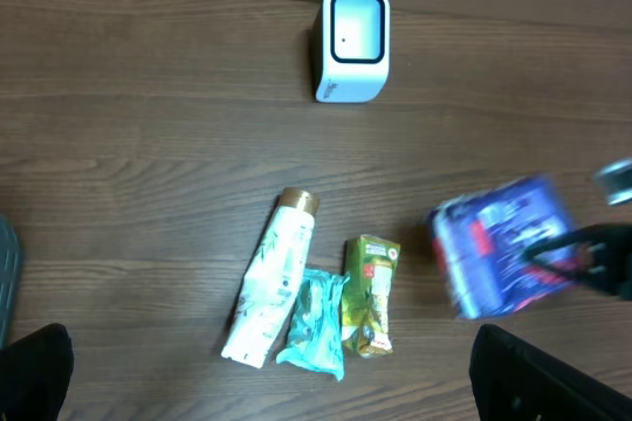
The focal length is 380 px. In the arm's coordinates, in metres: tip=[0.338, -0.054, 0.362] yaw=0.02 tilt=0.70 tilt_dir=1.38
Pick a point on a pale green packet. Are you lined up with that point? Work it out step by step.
Pale green packet: pixel (314, 352)
Where the gripper would land, going straight down: (208, 308)
Error right in the image ≈ 0.118 m
Error up in the image ≈ -0.046 m
Image right, in the arm's axes = (cos(yaw), sin(yaw)) = (cos(0.02), sin(0.02)) = (1.000, 0.020)
Image up, in the arm's axes = (-sin(yaw), cos(yaw)) = (-0.020, 1.000)
Move = error right × image right + error up × image up = 0.118 × (1.000, 0.020) + (-0.046) × (-0.020, 1.000) = (0.119, -0.044) m
New position = tip + move = (0.338, -0.054) + (0.119, -0.044) = (0.457, -0.098) m
Distance to move = √(0.119² + (-0.044)²) = 0.127 m
Lined up (within 0.02 m)? 0.127 ≥ 0.02, so no
